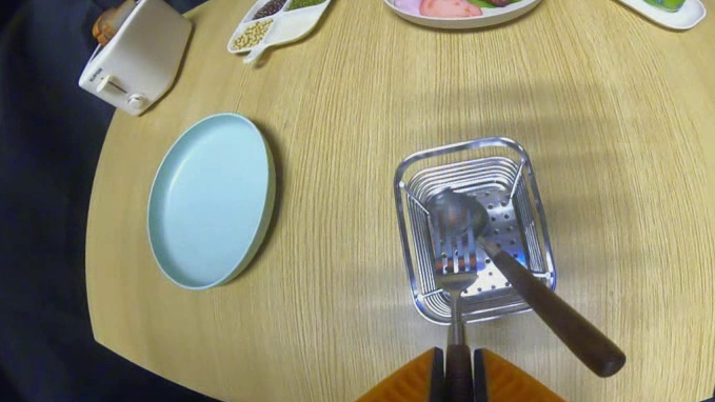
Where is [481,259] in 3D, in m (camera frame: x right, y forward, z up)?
(0.087, 0.231, -0.048)

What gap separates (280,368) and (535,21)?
1.619 feet

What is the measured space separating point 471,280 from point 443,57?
0.25 m

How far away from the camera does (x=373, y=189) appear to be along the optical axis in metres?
0.31

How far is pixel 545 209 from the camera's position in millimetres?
239

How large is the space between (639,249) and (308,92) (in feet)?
1.23

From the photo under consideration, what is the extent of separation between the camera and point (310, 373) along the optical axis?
294mm

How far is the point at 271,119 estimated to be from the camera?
38.3 centimetres

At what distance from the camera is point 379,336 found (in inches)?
10.77

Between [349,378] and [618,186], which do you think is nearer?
[618,186]

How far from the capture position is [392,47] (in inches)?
13.65

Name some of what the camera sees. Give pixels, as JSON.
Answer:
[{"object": "fork", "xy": [457, 287]}]

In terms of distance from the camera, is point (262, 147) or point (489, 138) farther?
point (262, 147)

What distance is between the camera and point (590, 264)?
0.701 feet

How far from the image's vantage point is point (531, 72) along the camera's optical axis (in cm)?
27.5

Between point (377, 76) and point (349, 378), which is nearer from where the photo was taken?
point (349, 378)

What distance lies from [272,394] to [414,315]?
19.9cm

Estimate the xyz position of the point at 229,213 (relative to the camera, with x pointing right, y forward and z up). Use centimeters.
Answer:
(-14.3, 36.1, -1.3)
